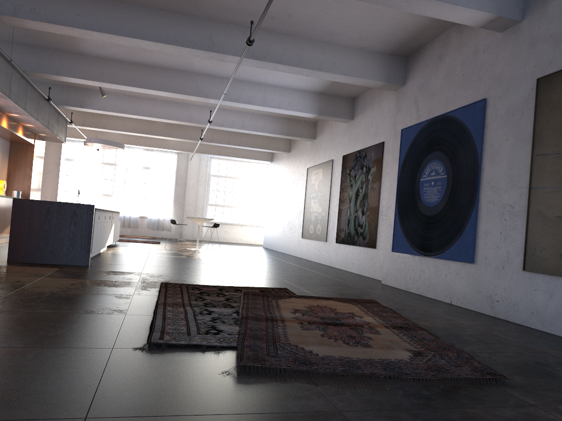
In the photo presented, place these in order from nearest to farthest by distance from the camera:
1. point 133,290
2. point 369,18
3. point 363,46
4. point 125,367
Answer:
point 125,367 → point 133,290 → point 369,18 → point 363,46

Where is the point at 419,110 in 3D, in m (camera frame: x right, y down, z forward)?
(1.90, -1.79, 7.84)

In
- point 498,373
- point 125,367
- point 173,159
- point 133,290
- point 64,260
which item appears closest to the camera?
point 125,367

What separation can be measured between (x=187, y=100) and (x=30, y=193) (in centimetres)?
461

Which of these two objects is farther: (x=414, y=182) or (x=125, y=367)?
(x=414, y=182)

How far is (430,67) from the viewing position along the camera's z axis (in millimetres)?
7634

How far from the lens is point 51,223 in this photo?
7.43 meters

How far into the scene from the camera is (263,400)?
233cm

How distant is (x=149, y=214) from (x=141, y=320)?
17645 mm

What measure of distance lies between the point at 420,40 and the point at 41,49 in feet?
23.6

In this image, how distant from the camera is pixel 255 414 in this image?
215 cm

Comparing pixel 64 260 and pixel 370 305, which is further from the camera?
pixel 64 260

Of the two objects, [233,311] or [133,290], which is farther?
[133,290]

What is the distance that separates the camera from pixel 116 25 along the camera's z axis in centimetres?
715

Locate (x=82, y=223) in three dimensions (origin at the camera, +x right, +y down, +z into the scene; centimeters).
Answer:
(-341, 4, 756)

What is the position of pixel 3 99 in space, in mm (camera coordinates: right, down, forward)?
(-5295, -2162, 8629)

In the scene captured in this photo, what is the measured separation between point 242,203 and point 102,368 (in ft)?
65.1

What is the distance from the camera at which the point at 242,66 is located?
960 centimetres

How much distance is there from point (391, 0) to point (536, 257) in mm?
3224

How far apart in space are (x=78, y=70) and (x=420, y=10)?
7.11m

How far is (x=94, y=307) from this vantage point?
14.1ft

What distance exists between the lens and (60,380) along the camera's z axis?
2385 mm

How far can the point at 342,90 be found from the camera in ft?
35.0
